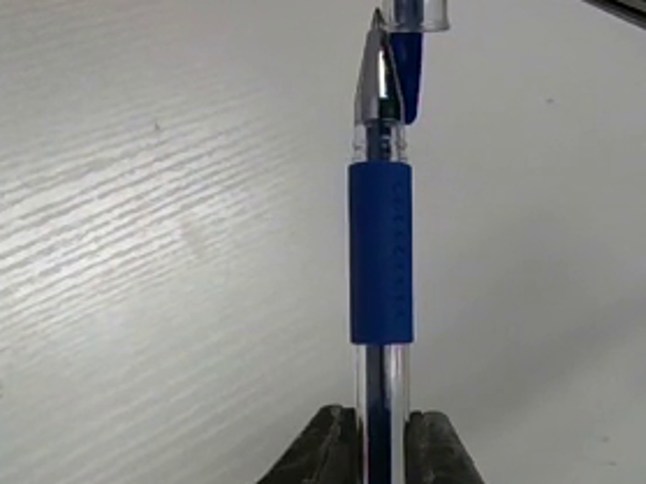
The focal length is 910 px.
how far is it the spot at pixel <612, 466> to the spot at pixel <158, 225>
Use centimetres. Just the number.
18.4

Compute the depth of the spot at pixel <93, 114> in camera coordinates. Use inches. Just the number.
11.9

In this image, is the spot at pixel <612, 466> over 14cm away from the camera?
Yes.

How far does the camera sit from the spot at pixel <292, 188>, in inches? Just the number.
12.6

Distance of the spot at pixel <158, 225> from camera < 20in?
Yes.

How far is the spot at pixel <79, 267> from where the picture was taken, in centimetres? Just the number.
28.2

